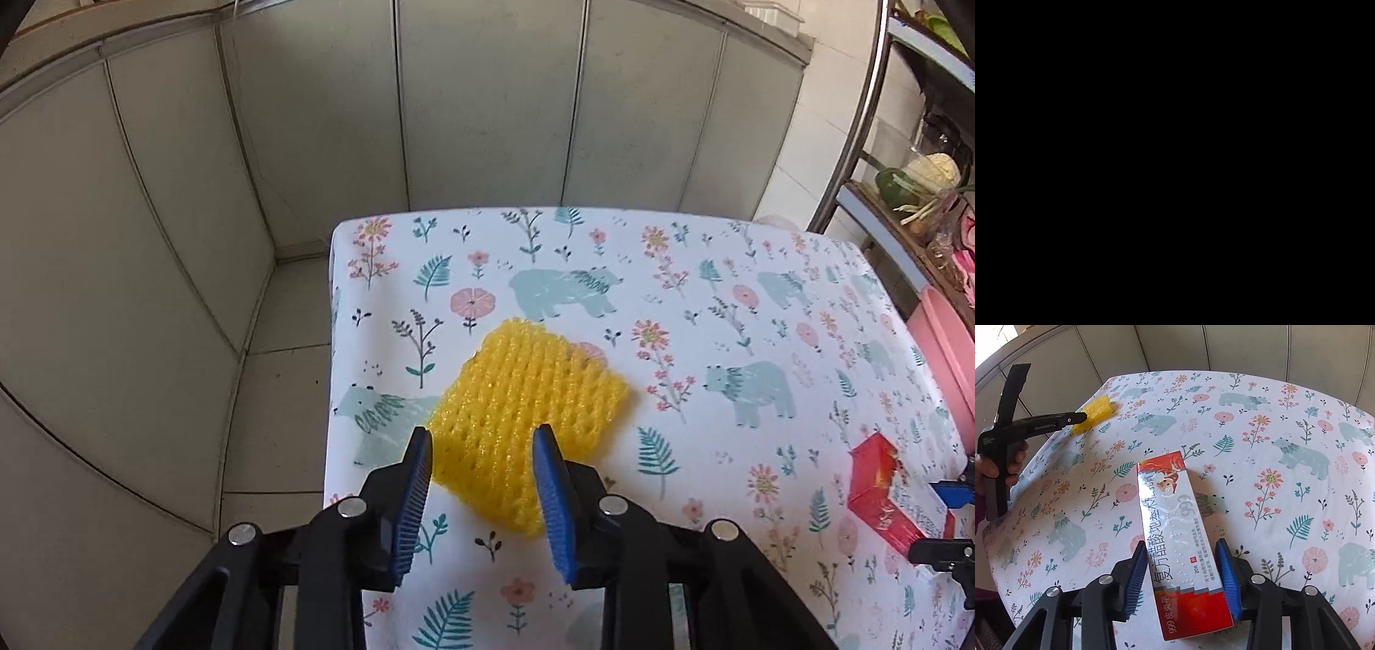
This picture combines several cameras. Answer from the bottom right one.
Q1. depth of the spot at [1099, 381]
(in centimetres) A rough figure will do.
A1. 70

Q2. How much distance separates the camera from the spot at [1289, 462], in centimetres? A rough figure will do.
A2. 15

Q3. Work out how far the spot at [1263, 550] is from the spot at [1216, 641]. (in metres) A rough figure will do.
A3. 0.07

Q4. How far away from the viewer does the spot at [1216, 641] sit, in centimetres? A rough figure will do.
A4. 9

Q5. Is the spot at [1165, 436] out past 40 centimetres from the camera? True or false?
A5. False

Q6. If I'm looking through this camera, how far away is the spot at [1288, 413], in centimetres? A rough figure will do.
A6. 19

